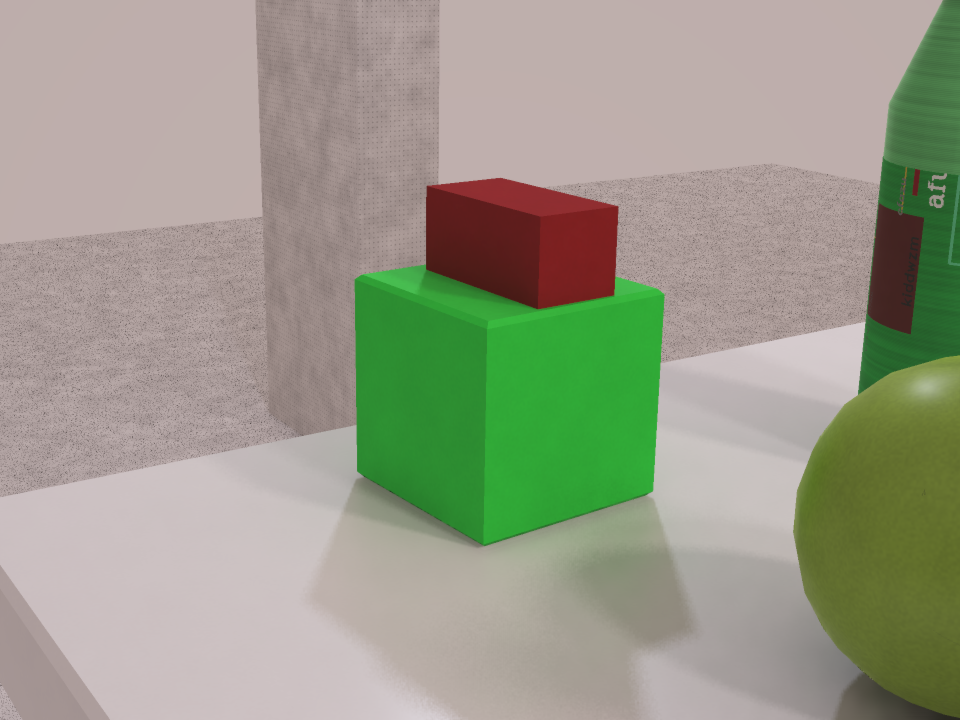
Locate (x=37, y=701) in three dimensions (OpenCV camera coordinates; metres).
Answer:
(-0.085, 0.066, 0.258)

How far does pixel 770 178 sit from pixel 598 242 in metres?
6.014

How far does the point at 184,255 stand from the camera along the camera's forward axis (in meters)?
4.459

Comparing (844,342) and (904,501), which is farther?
(844,342)

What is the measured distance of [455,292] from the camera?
296 millimetres

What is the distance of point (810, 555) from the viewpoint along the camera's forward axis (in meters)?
0.223

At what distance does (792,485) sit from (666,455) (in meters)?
0.034

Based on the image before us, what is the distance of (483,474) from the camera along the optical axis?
0.927 ft

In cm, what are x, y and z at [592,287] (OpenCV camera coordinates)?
(2.4, -1.6, 29.1)

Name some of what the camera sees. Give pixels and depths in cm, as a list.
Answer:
- block (522, 241): 28.3 cm

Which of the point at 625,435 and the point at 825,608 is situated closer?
the point at 825,608

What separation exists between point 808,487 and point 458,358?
0.085m

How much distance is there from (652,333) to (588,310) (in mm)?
21

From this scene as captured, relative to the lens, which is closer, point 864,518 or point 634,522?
point 864,518

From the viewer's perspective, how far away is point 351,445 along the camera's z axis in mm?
345

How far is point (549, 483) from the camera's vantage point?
29.5 cm

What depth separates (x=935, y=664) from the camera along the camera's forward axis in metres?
0.206

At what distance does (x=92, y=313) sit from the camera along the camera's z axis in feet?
12.339
